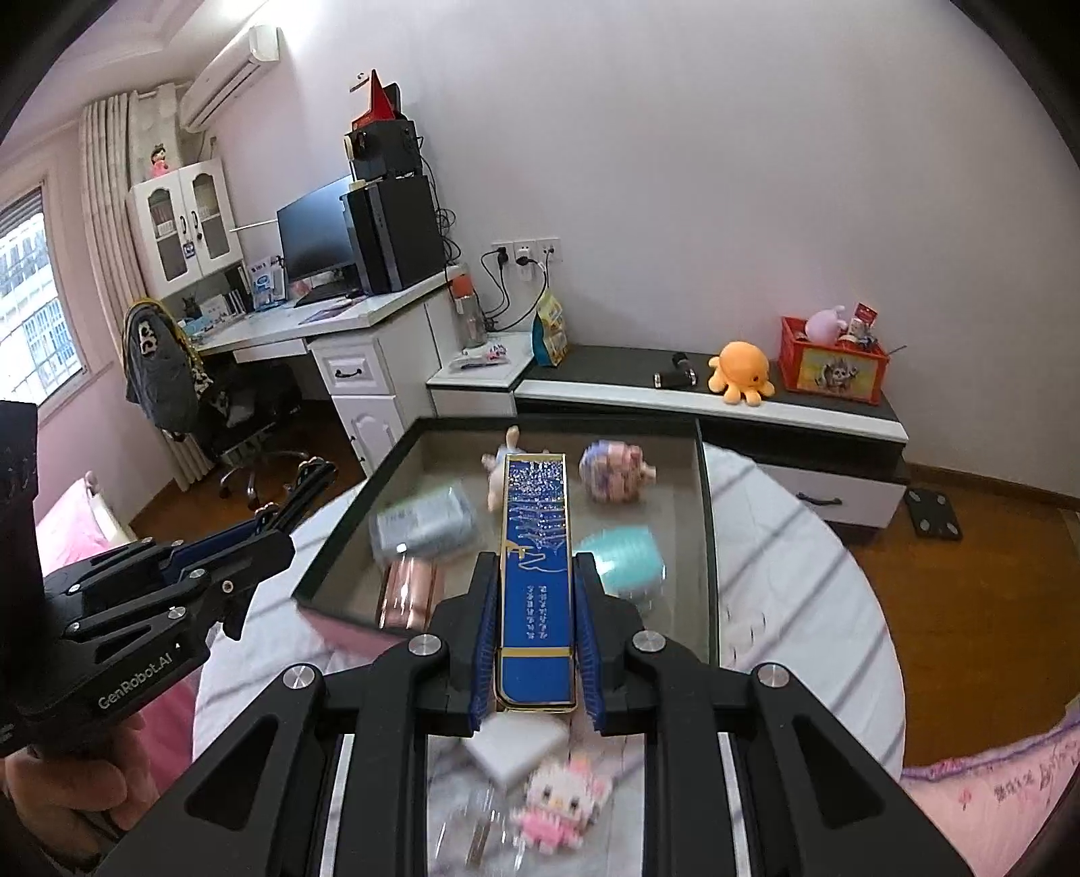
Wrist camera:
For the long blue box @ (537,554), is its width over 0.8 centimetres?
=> Yes
